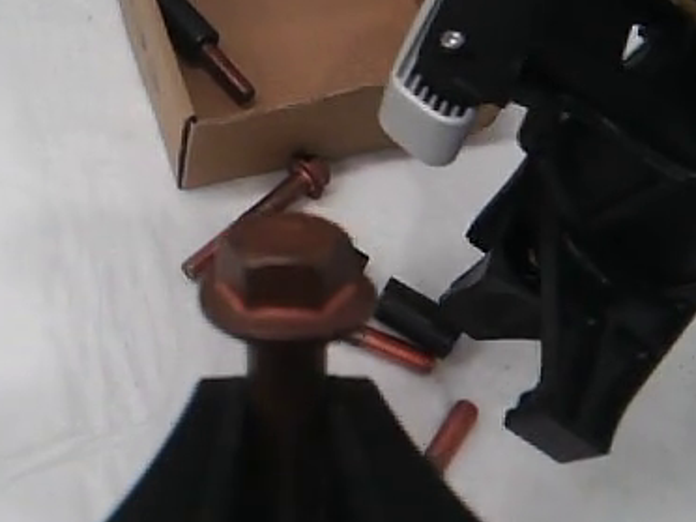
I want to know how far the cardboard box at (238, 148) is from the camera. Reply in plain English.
The camera is 0.364 m from the cardboard box at (238, 148).

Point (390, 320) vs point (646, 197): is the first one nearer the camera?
No

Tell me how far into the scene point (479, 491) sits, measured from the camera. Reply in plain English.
The depth is 0.350 m.

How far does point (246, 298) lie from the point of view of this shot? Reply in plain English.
Roughly 0.099 m.

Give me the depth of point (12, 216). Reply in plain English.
Around 0.358 m.

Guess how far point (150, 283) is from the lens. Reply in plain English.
It's 0.358 m away.

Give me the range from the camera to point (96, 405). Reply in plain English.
Roughly 0.332 m from the viewpoint.

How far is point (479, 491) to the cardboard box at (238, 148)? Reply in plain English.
My estimate is 0.158 m.

